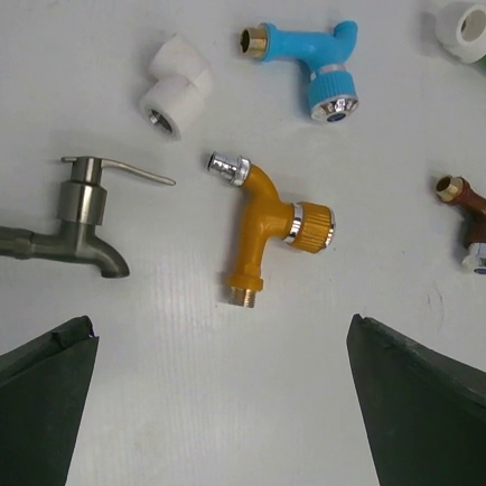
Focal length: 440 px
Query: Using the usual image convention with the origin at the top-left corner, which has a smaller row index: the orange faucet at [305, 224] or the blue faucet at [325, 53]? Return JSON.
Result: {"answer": "the blue faucet"}
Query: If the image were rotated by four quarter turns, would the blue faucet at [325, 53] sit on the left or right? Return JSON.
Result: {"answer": "right"}
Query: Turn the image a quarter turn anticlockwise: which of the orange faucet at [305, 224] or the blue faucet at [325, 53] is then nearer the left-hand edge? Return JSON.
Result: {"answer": "the blue faucet"}
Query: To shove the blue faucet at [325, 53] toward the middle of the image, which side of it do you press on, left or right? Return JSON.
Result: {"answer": "right"}
